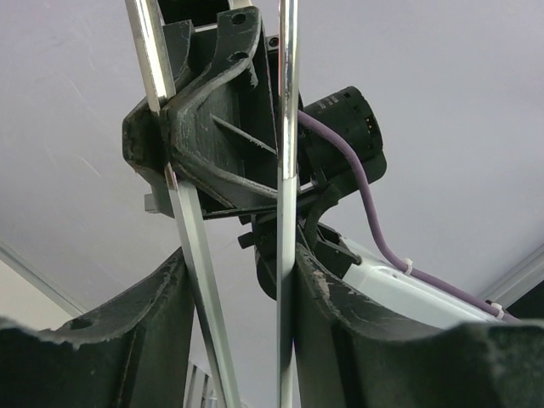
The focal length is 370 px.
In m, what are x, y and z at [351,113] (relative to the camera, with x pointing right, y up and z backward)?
(0.054, 0.062, -0.255)

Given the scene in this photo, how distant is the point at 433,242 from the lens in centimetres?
65.2

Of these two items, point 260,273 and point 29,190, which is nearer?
point 260,273

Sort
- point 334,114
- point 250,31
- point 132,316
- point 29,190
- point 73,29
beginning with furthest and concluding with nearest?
point 29,190 > point 73,29 > point 334,114 > point 250,31 > point 132,316

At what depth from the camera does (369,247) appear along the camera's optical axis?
0.623 meters

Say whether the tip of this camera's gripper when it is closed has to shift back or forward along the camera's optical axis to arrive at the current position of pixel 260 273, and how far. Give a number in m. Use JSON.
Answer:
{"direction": "forward", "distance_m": 0.120}

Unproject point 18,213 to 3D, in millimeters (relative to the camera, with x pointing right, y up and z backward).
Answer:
(-422, -16, -579)

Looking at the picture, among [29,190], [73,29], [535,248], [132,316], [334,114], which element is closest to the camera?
[132,316]

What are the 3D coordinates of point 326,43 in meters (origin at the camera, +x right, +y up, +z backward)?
(0.080, 0.237, -0.549)

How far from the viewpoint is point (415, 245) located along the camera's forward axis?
651mm

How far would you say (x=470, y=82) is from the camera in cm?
58.4

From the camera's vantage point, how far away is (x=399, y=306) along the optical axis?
0.964ft

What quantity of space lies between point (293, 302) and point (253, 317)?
0.578 m

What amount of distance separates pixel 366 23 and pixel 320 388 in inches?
22.58

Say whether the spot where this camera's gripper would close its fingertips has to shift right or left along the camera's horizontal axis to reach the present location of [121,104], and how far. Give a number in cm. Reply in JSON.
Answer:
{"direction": "left", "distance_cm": 22.1}

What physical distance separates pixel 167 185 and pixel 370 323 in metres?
0.073

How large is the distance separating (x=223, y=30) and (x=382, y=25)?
459mm

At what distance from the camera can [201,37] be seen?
18.3 cm

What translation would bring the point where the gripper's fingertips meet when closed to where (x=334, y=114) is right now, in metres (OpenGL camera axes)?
(0.055, 0.081, -0.107)

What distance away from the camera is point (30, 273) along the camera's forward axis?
0.560 meters

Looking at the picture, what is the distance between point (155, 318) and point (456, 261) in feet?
2.258

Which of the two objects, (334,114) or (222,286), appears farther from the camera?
(222,286)

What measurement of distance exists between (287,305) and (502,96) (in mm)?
619

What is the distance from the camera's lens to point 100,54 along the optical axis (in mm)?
530

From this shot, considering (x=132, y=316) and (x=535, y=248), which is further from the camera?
(x=535, y=248)

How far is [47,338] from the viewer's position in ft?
0.124

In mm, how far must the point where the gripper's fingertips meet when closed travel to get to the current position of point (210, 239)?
478
